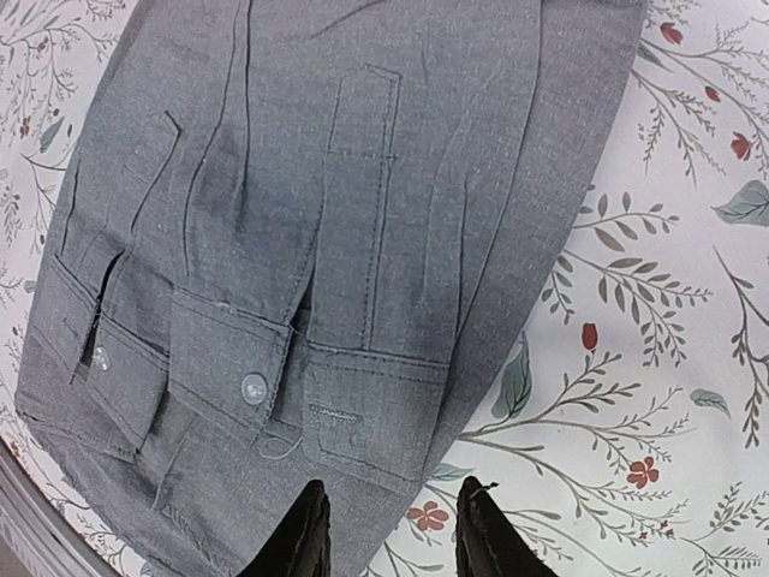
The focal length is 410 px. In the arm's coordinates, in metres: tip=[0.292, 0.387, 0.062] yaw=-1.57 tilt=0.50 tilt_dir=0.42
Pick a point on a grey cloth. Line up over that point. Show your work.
Grey cloth: pixel (321, 197)
Where the gripper would land: (418, 436)
Offset right in the image ≈ -0.036 m
Offset up in the image ≈ 0.087 m
Image right, in the arm's axes = (cos(yaw), sin(yaw)) = (cos(-1.57), sin(-1.57)) = (0.001, -1.000)
Image up, in the arm's axes = (-sin(yaw), cos(yaw)) = (1.000, 0.001)
Move = offset right × image right + offset up × image up = -0.036 × (0.001, -1.000) + 0.087 × (1.000, 0.001) = (0.087, 0.036) m
Goal = tip + move = (0.292, 0.387) + (0.087, 0.036) = (0.379, 0.423) m
Length of the move = √(0.087² + 0.036²) = 0.094 m
Lined up already (within 0.02 m)? 0.094 ≥ 0.02, so no
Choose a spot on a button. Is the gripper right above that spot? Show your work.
Button: pixel (255, 385)
Where the gripper would land: (418, 436)
Offset right in the image ≈ -0.062 m
Offset up in the image ≈ 0.016 m
Image right, in the arm's axes = (cos(yaw), sin(yaw)) = (cos(-1.57), sin(-1.57)) = (0.001, -1.000)
Image up, in the arm's axes = (-sin(yaw), cos(yaw)) = (1.000, 0.001)
Move = offset right × image right + offset up × image up = -0.062 × (0.001, -1.000) + 0.016 × (1.000, 0.001) = (0.016, 0.062) m
Goal = tip + move = (0.292, 0.387) + (0.016, 0.062) = (0.308, 0.449) m
Length of the move = √(0.016² + 0.062²) = 0.064 m
Lined up (within 0.02 m)? 0.064 ≥ 0.02, so no
